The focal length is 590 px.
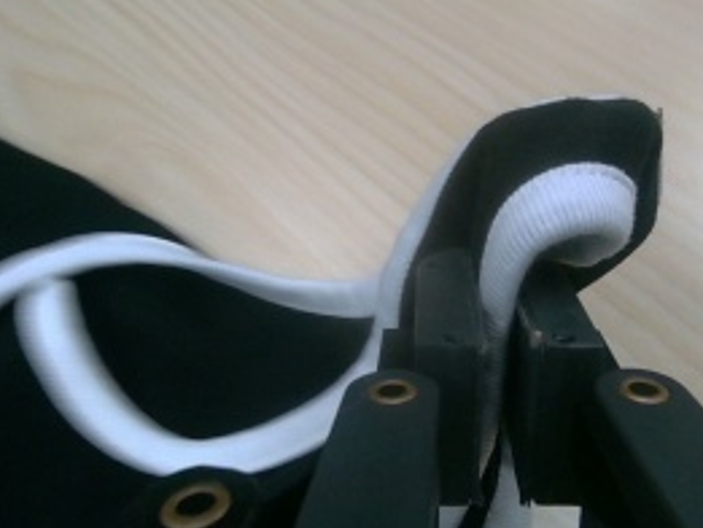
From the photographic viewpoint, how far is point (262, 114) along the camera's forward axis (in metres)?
0.230

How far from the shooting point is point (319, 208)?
0.201 m

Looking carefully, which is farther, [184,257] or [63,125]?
[63,125]

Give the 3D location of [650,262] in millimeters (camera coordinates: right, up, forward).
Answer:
(93, 0, 172)

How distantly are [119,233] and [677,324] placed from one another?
0.178 metres

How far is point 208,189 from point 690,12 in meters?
0.217

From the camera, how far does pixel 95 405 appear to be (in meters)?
0.163

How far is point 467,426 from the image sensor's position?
0.076 metres

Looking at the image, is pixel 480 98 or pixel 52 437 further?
pixel 480 98

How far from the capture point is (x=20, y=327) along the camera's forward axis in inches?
7.31

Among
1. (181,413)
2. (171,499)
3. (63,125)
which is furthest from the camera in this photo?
(63,125)

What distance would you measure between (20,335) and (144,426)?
5.8 centimetres

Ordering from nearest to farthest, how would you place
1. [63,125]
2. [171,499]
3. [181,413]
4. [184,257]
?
[171,499], [181,413], [184,257], [63,125]

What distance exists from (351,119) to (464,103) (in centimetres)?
4.4

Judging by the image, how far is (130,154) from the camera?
0.740 ft

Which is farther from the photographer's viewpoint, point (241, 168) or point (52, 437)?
point (241, 168)

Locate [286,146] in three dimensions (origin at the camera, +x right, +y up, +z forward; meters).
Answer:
(-0.023, 0.043, 0.219)

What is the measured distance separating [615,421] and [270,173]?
168 millimetres

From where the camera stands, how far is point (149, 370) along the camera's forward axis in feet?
0.558

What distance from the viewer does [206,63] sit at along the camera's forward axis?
252 mm

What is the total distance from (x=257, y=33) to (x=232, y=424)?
0.177m

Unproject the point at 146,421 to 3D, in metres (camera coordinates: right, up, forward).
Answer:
(-0.051, -0.040, 0.156)

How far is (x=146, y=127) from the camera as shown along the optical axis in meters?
0.233
